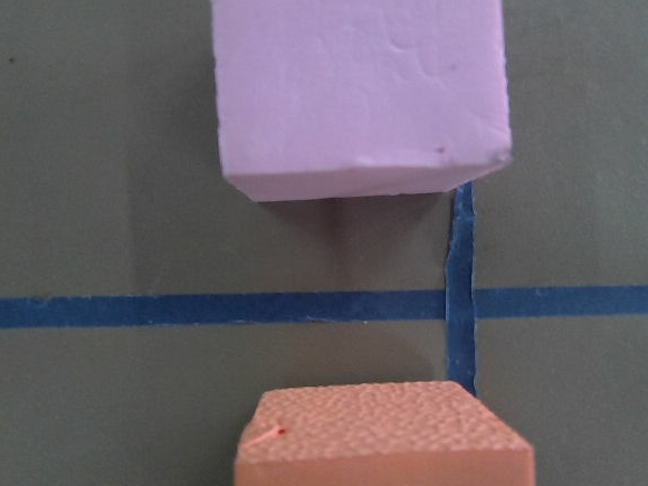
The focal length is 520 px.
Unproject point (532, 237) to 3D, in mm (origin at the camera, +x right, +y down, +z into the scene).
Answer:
(69, -2, 170)

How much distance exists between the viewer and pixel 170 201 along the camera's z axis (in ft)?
0.550

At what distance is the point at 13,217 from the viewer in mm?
166

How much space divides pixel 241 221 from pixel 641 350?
139 millimetres

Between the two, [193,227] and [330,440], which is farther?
[193,227]

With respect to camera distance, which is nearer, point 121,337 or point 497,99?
point 497,99

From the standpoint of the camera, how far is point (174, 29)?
0.555 feet

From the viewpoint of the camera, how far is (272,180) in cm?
11.8

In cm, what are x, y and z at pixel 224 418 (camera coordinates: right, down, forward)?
(-3.2, 5.6, 16.6)

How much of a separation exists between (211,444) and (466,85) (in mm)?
130

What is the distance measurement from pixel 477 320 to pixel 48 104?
0.155m

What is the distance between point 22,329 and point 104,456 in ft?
0.157

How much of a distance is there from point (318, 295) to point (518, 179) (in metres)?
0.076

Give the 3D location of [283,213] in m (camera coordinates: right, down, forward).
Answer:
(-0.013, -0.009, 0.168)

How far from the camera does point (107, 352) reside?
0.544 feet

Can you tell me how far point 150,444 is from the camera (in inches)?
6.52

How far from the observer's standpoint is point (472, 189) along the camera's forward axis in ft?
0.559

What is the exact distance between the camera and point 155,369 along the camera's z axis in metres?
0.166

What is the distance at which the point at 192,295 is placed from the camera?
167mm

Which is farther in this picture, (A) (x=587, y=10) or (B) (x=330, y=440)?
(A) (x=587, y=10)

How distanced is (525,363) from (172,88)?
146 mm
